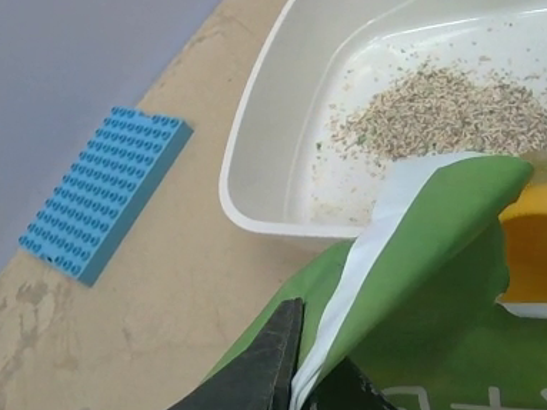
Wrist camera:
Of point (194,380) and point (539,266), the one in front from the camera's view is point (539,266).
The vector from point (26,367) to point (359,20) has a length of 17.8 in.
The Euclidean distance from point (42,0) to point (539,130) measures 20.5 in.
